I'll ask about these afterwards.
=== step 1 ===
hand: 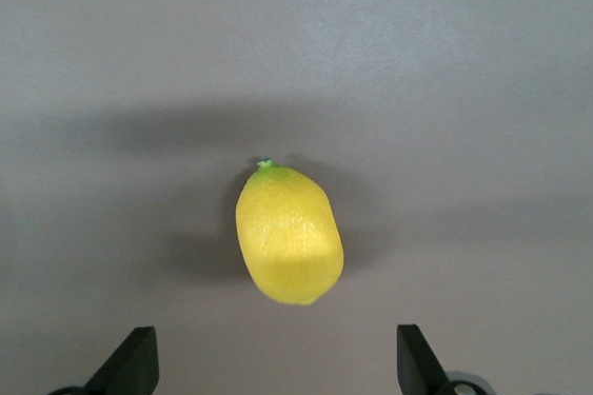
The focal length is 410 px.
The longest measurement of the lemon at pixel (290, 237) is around 4 in.
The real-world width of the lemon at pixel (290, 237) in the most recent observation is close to 2 in.
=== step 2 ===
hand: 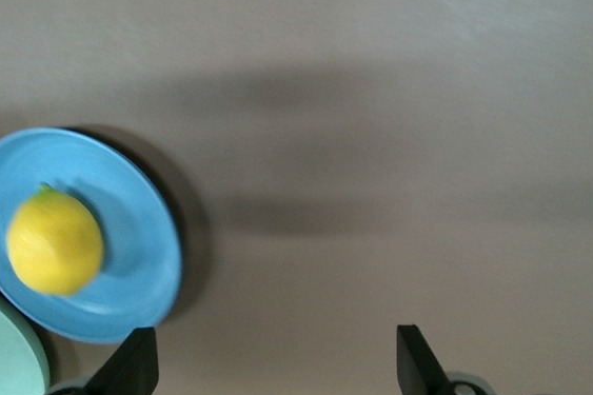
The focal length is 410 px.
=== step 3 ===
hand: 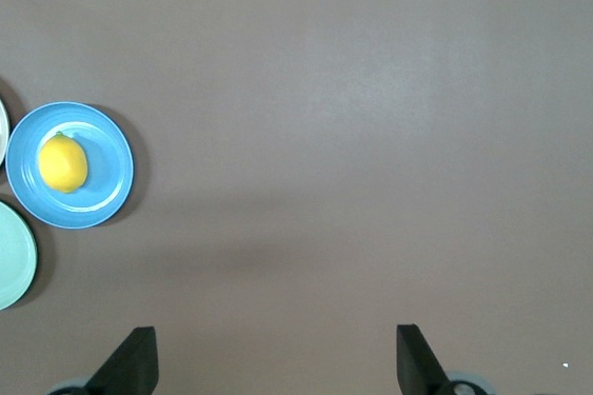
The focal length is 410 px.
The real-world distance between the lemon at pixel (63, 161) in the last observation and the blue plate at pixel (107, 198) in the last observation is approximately 4 in.
